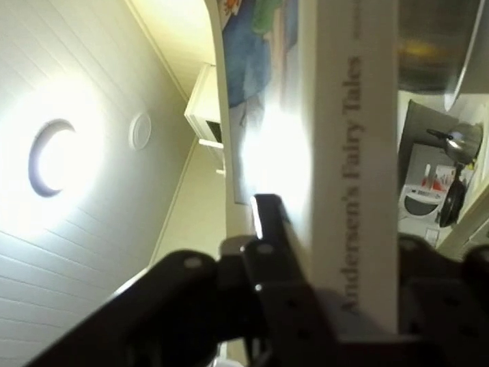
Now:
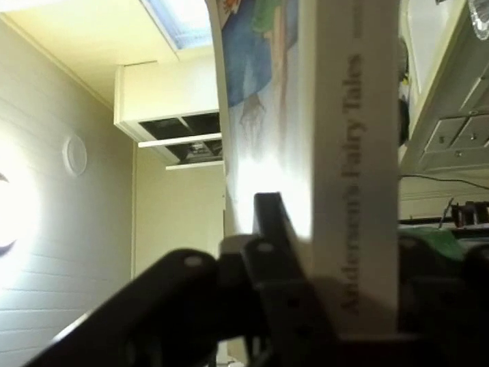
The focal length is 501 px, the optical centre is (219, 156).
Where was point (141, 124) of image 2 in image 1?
[207, 123]
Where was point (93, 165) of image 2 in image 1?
[152, 145]
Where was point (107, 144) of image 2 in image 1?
[171, 131]
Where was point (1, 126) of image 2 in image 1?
[86, 83]
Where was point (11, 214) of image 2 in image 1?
[68, 164]
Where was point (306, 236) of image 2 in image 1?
moved
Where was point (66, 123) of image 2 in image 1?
[142, 99]
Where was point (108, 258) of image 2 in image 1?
[137, 234]
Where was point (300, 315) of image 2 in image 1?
on the gripper
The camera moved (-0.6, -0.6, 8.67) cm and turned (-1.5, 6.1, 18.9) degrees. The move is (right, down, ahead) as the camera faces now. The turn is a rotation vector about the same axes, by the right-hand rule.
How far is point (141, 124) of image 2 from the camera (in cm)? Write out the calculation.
Same point in image 1: (207, 123)
Lens distortion: small
With the camera's turn undone = (207, 123) rotated by (1.5, -6.1, -18.9) degrees = (142, 124)
Disparity in x = 142 - 141 = 1 px, too small to triangulate
Depth ≈ 290.9 cm
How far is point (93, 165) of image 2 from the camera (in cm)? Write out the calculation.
Same point in image 1: (152, 145)
Lens distortion: small
With the camera's turn undone = (152, 145) rotated by (1.5, -6.1, -18.9) degrees = (96, 163)
Disparity in x = 96 - 93 = 3 px, too small to triangulate
Depth ≈ 297.4 cm
